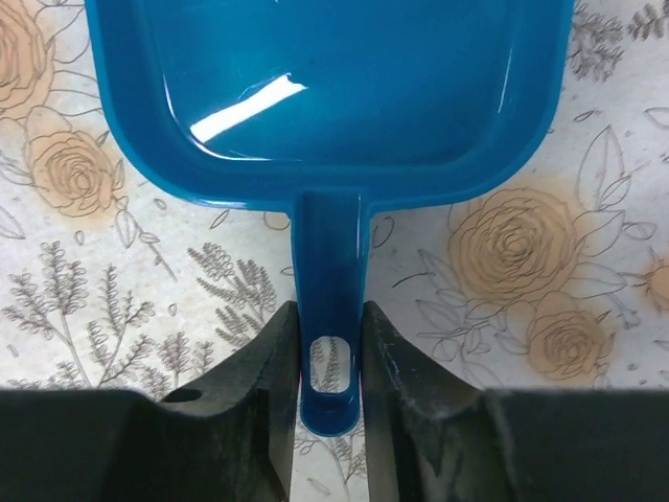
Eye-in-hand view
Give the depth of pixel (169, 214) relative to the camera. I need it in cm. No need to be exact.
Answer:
Around 14cm.
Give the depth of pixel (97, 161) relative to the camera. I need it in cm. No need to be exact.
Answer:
Around 14cm.
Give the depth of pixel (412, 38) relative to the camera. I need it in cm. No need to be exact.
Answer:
Around 13cm.
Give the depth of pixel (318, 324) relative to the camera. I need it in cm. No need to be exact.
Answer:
Around 14cm.
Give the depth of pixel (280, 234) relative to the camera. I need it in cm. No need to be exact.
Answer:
Around 15cm.
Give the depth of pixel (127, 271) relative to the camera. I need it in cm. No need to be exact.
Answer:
Around 15cm.
